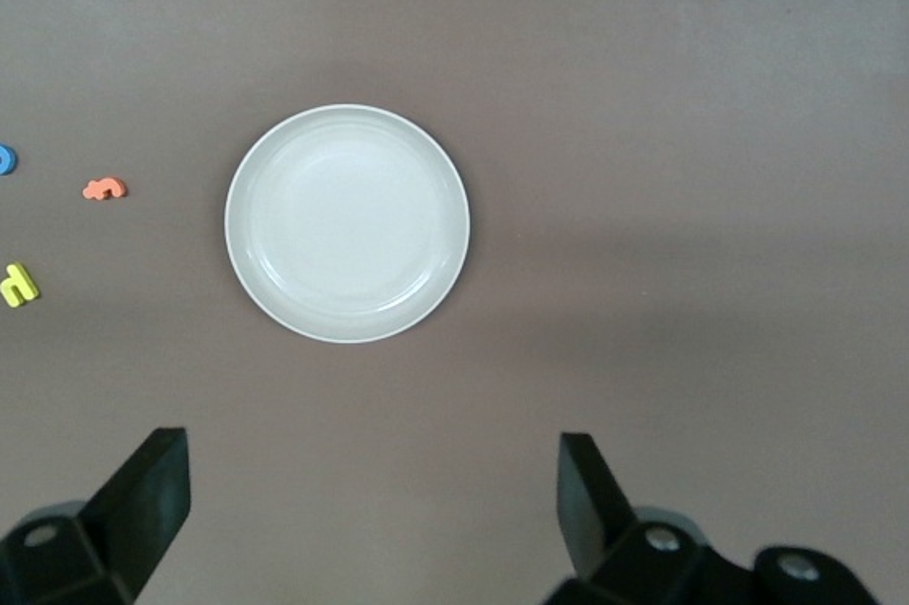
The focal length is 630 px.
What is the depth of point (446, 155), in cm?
50.9
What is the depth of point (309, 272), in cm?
54.2
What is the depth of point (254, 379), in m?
0.563
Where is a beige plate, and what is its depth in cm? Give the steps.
Location: (347, 223)
Edges: (225, 224), (470, 224)
Span in the image = 470 - 225 = 245 px
Real span: about 20.1 cm
Distance = focal length * real span / span in the image = 630 * 20.1 / 245 = 51.7 cm
